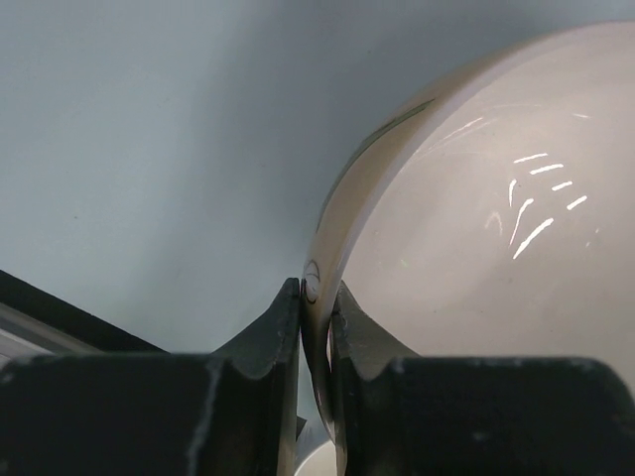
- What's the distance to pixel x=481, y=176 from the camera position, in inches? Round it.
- 7 in.
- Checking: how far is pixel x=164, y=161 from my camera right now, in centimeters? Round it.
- 21 cm.
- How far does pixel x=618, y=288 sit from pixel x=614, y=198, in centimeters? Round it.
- 5 cm.
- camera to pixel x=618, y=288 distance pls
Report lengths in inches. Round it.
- 8 in.
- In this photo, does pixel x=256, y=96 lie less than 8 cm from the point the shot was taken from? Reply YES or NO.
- NO.
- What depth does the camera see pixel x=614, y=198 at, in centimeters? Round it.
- 18 cm.
